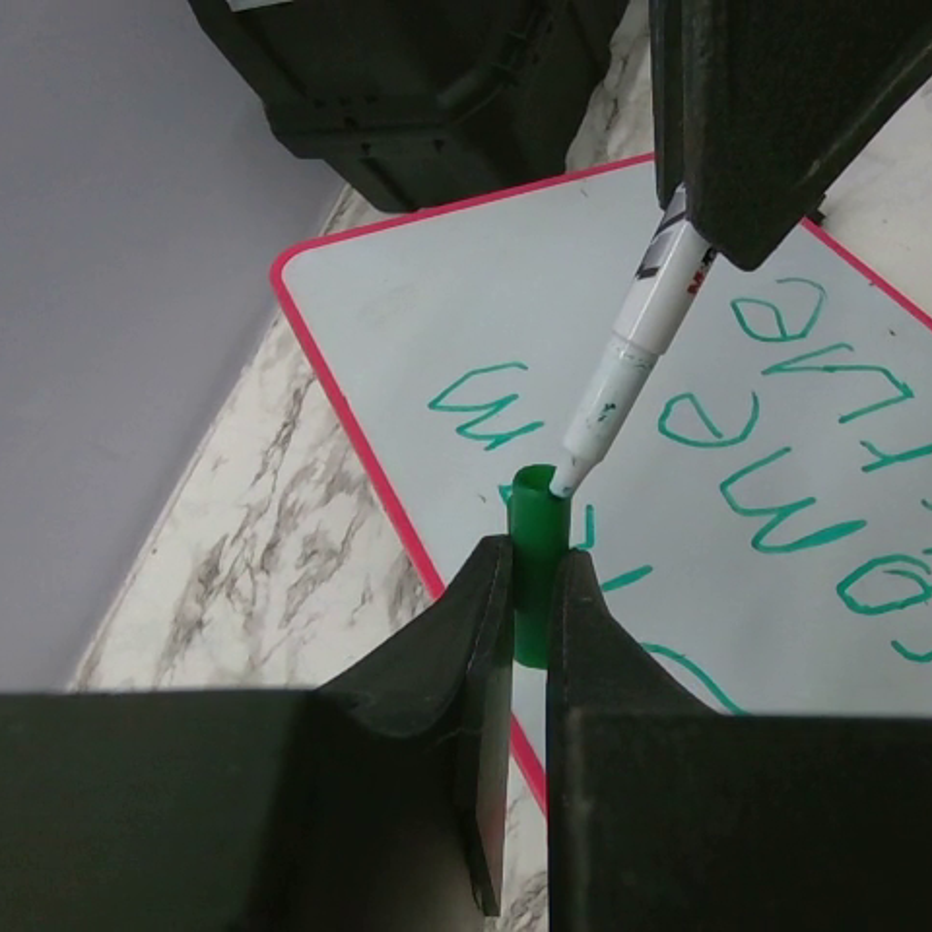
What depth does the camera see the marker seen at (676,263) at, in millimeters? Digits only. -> 113
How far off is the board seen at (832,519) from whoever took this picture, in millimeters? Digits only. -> 298
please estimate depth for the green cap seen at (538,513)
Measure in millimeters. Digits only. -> 137
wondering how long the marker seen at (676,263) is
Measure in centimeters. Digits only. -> 5.0
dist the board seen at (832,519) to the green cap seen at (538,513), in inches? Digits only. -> 7.7
